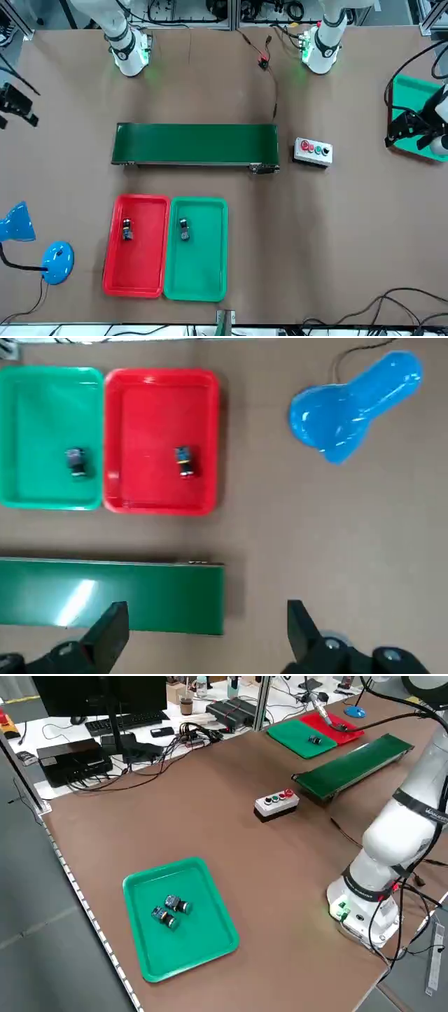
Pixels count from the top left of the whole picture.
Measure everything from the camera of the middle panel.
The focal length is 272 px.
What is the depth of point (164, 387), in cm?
64.1
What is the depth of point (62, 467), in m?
0.664
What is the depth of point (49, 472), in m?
0.666
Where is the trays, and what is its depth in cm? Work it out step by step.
Location: (162, 487)
Edge pixels: (160, 514), (162, 368)
Size in the image = sqrt((162 - 160)^2 + (514 - 368)^2) = 146 px
True size: about 33.0 cm
Distance from the camera = focal length * true size / size in the image = 272 * 33.0 / 146 = 61.5 cm
